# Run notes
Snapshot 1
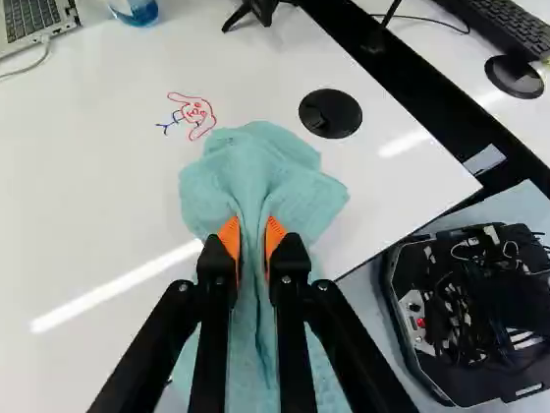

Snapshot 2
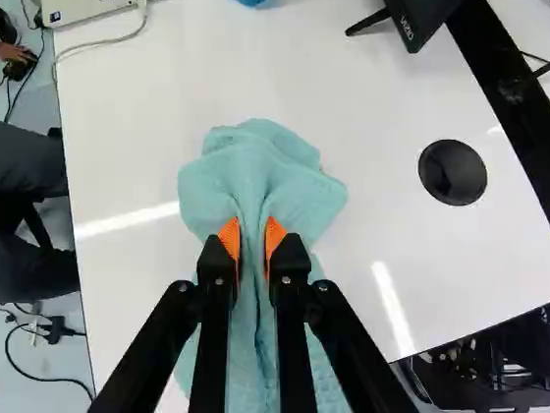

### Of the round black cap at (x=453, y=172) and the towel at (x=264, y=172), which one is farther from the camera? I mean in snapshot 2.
That would be the round black cap.

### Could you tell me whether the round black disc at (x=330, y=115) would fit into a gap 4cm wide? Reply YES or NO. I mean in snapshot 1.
NO

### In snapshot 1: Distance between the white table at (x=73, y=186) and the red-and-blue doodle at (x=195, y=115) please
Around 18.5cm.

